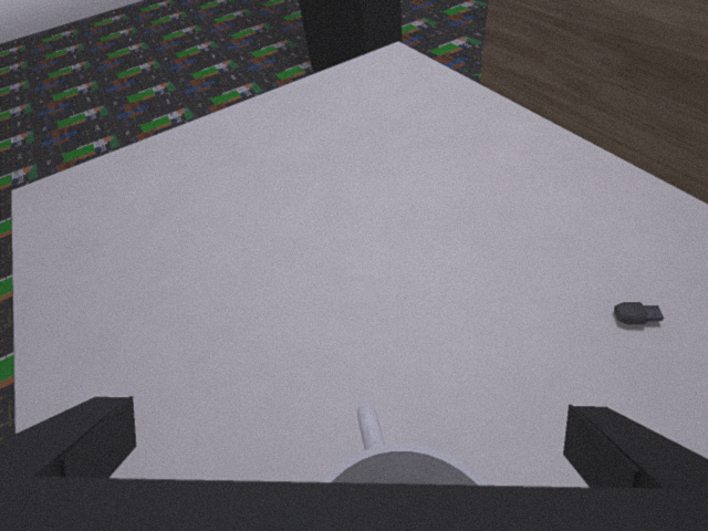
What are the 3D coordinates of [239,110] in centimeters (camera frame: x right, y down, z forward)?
(-16.5, -22.4, 61.0)

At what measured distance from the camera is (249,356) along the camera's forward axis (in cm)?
34.3

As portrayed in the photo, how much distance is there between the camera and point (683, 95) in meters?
0.546

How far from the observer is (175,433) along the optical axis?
309 mm

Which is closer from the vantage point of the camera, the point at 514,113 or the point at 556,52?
the point at 514,113

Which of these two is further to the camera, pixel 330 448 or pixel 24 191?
pixel 24 191

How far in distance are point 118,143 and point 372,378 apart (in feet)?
6.924

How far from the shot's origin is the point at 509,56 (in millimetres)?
763

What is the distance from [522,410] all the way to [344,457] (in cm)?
12.5

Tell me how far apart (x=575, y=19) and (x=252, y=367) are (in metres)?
0.668

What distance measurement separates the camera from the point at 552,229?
0.391 m

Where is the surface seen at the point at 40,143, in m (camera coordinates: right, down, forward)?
(-1.539, -0.600, 2.078)

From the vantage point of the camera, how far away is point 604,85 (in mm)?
632

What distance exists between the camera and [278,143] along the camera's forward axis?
1.776ft

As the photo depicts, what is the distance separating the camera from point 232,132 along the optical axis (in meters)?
0.573

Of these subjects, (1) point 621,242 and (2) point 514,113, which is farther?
(2) point 514,113

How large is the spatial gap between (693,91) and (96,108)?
255.2cm
